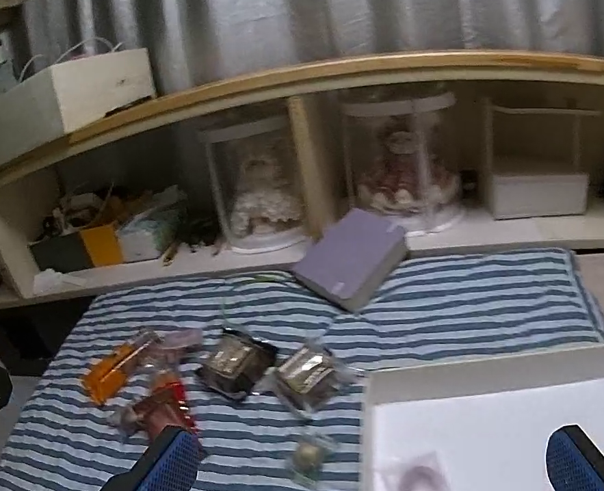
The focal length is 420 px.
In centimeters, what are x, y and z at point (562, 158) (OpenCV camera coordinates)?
(42.8, -16.2, 60.3)

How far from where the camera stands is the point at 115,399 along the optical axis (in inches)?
18.37

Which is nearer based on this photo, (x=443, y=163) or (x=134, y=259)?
(x=443, y=163)

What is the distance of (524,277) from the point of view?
1.599ft

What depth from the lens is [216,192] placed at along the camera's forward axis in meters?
0.676

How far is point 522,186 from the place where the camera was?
59.2cm

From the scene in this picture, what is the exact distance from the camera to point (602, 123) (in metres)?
0.638

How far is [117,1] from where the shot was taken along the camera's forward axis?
758 mm

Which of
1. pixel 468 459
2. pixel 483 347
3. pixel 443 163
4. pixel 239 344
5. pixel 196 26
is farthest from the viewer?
pixel 196 26

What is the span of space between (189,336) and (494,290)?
390mm

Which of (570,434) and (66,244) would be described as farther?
(66,244)

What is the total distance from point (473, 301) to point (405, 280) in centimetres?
9.6

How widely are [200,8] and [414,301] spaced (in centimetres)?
69.9

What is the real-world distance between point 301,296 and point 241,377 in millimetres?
152

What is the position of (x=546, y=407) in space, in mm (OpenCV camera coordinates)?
(234, 153, 336)

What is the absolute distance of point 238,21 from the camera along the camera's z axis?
0.750 metres

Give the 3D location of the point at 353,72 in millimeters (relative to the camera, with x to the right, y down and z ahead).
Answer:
(57, -216, 492)

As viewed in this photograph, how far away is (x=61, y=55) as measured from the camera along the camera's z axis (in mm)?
839

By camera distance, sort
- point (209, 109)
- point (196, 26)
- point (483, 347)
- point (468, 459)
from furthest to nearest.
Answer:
point (196, 26), point (209, 109), point (483, 347), point (468, 459)

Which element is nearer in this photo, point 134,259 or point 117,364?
point 117,364

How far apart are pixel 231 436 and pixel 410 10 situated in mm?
743

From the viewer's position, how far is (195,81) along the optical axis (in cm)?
81.5

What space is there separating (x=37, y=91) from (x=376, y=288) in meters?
0.628
